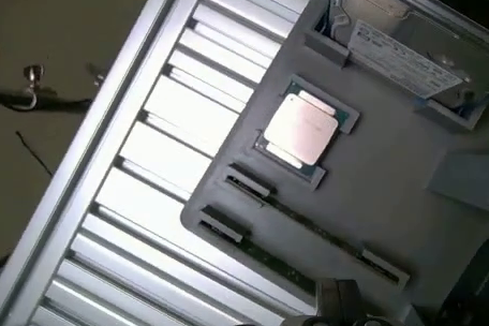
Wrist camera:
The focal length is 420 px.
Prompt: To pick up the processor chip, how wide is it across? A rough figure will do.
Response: 4 cm

